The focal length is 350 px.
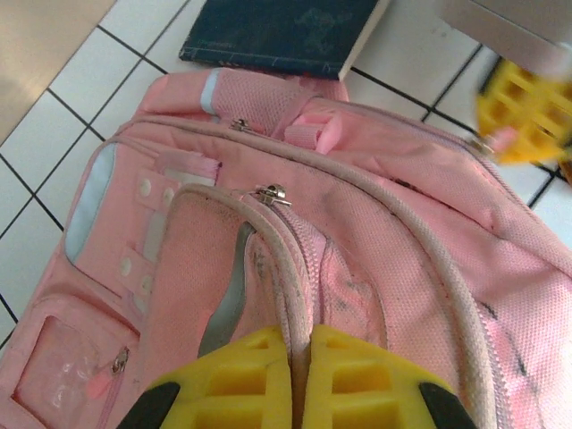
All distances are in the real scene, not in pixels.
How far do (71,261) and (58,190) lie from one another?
139 mm

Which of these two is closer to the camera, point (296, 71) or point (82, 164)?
point (296, 71)

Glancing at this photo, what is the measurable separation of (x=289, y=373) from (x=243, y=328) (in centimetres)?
4.6

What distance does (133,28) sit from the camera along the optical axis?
16.27 inches

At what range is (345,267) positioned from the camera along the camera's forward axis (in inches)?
4.42

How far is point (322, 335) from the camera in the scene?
0.269 feet

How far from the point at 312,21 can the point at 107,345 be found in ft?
1.046

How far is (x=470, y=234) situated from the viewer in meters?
0.131

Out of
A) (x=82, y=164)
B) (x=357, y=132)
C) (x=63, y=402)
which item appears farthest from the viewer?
(x=82, y=164)

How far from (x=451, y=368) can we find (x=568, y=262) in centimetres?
5.9

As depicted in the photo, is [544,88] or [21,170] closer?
[544,88]

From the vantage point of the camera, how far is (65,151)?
0.398 m

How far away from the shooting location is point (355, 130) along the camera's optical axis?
19.6 centimetres

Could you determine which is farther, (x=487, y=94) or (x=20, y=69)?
(x=20, y=69)

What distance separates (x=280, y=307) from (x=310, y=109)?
158 mm

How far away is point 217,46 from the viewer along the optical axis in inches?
13.72

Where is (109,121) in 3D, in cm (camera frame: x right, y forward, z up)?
(-19.4, 38.9, 10.5)

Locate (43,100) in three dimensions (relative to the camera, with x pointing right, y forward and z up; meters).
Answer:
(-0.296, 0.430, 0.143)

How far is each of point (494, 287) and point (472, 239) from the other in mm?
21

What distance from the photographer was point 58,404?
0.282 m

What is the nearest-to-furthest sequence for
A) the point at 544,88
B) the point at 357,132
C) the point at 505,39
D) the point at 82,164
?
the point at 505,39, the point at 544,88, the point at 357,132, the point at 82,164

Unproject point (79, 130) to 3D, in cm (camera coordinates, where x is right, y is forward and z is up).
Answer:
(-23.4, 40.0, 9.9)

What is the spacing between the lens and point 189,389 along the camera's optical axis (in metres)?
0.062
